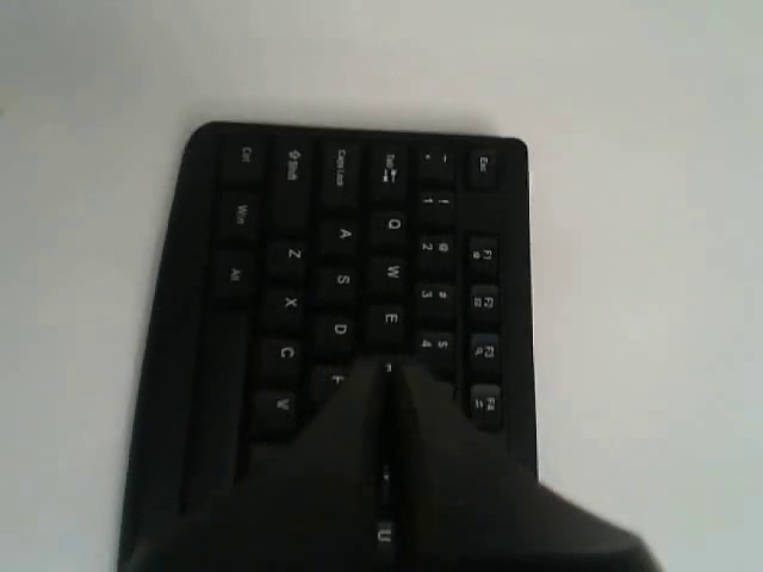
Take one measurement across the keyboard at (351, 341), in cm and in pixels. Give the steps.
True size ~ 14.2 cm
Opposite edges: (147, 341), (531, 341)
Apparent size = 531 - 147 = 384 px
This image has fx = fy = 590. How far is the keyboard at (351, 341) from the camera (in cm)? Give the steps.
Depth = focal length * true size / apparent size = 590 * 14.2 / 384 = 21.8 cm
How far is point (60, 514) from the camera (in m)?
0.21
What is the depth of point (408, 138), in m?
0.24
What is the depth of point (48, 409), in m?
0.22
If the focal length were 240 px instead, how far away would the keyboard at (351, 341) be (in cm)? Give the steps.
Depth = focal length * true size / apparent size = 240 * 14.2 / 384 = 8.9 cm
